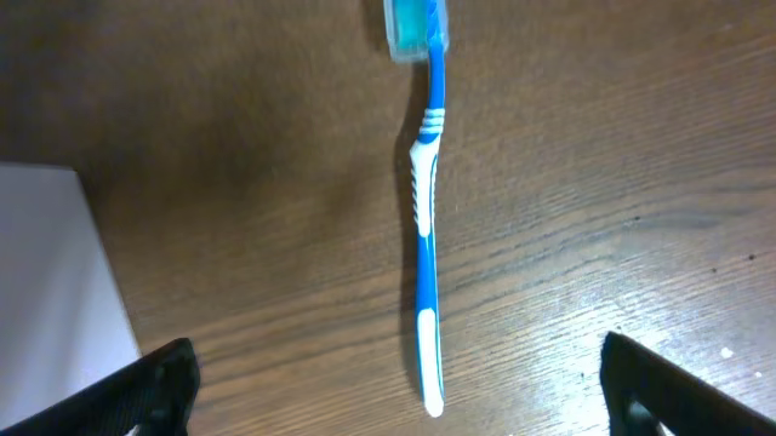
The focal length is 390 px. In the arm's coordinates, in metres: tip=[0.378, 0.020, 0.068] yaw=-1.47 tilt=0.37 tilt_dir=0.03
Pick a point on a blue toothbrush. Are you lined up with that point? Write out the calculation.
Blue toothbrush: at (414, 49)
Going straight down, the gripper lands at: (380, 285)
Gap right in the image ≈ 0.013 m
Gap up in the image ≈ 0.101 m
Image right, in the arm's axes = (cos(yaw), sin(yaw)) = (cos(-1.47), sin(-1.47)) = (0.101, -0.995)
Image up, in the arm's axes = (-sin(yaw), cos(yaw)) = (0.995, 0.101)
Move = gap right × image right + gap up × image up = 0.013 × (0.101, -0.995) + 0.101 × (0.995, 0.101) = (0.102, -0.003) m
Goal = tip + move = (0.378, 0.020) + (0.102, -0.003) = (0.480, 0.017) m
Distance to move = √(0.102² + (-0.003)²) = 0.102 m
Lined up (within 0.02 m)? 0.102 ≥ 0.02, so no
